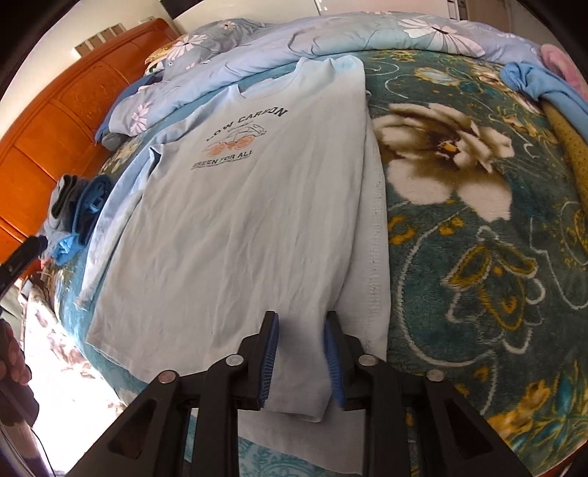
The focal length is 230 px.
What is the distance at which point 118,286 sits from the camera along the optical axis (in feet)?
0.686

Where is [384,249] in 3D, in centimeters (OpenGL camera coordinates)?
(5.2, 0.6, -12.9)

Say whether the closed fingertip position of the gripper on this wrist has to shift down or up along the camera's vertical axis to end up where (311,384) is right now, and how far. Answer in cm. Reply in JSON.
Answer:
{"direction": "down", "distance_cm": 3.2}

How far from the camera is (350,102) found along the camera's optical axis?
19.6cm

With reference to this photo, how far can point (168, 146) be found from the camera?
315 millimetres

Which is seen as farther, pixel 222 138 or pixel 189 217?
pixel 222 138

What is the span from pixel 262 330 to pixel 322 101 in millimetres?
254

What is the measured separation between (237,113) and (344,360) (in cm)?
37.1

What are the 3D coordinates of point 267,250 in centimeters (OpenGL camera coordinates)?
(-2.1, 0.6, -15.4)

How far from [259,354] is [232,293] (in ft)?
0.243

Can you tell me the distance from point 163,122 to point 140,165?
33.1 centimetres

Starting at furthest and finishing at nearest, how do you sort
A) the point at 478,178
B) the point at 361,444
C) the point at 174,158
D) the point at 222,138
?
the point at 174,158
the point at 222,138
the point at 478,178
the point at 361,444

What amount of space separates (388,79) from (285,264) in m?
0.308

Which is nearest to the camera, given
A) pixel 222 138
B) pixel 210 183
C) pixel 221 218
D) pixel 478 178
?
pixel 478 178

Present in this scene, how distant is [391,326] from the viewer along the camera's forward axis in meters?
0.115

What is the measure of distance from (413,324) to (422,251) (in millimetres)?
44

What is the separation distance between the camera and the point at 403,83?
0.215 m

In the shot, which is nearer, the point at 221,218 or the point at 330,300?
the point at 330,300

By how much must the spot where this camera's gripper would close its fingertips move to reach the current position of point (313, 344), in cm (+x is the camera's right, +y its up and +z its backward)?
(0.7, -1.0, 1.3)

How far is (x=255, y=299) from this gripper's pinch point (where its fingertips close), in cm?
3.2

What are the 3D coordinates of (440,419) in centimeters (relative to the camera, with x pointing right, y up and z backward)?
(4.3, -4.9, -4.5)

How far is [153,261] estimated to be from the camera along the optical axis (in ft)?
0.652

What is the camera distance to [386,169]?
0.517 ft

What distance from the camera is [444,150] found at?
0.147 metres

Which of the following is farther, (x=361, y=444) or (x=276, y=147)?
(x=276, y=147)

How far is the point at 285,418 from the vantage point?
10.8cm

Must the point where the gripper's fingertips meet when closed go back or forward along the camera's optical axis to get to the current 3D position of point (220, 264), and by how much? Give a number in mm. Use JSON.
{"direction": "forward", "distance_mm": 36}
